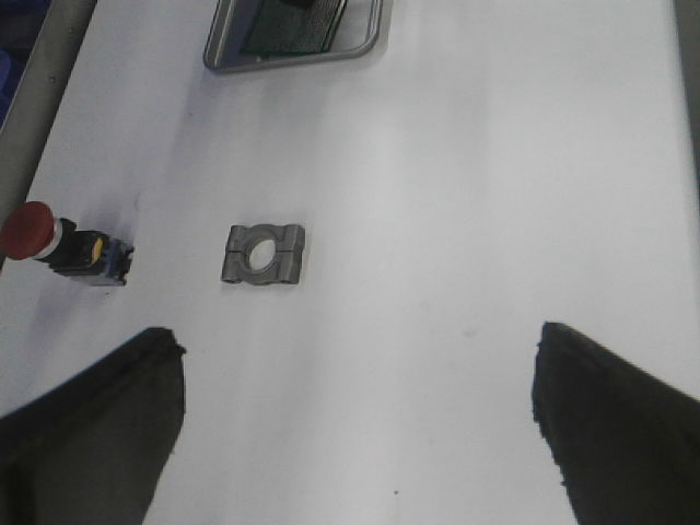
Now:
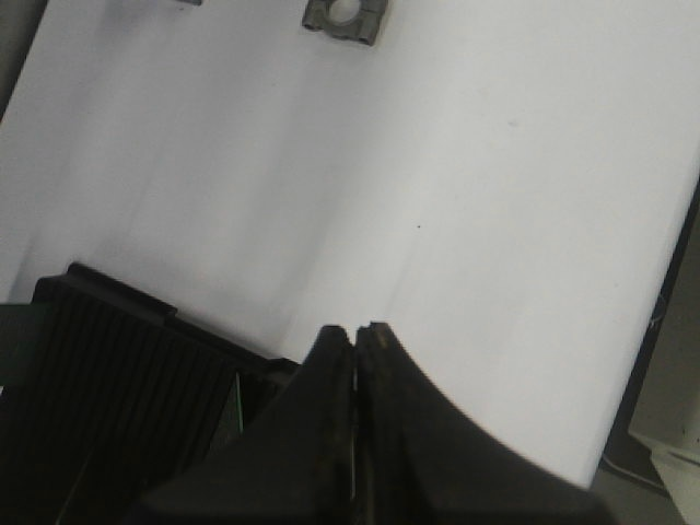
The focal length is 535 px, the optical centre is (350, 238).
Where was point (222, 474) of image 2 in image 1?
on the gripper
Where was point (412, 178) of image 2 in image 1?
[373, 427]
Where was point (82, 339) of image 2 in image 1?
out of view
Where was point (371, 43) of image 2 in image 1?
[295, 281]
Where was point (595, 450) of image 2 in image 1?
out of view
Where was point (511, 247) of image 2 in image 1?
[517, 497]
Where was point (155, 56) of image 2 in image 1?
[84, 350]
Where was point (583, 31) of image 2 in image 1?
[512, 213]
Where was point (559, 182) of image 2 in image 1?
hidden
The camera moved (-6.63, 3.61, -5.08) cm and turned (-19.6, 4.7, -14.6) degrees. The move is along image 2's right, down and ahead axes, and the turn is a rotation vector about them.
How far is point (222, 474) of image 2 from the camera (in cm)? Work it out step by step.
In image 1: it moves with the camera, so can't triangulate
Depth ~ 6.2 cm
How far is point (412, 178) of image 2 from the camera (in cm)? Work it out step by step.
In image 1: (373, 427)
Lens distortion: small
Without the rotation = (373, 427) rotated by (19.6, -4.7, 14.6) degrees = (306, 233)
Parallax in x = 306 - 412 = -106 px
Pixels from centre = 306 - 350 = -44 px
Depth = (focal length * move right - pixels from centre * move ahead) / parallax = (535 * (-6.63) - (-44) * (-5.08)) / (-106) = (-3547.05 - 223.52) / (-106) = -3770.57 / (-106) = 35.6 cm
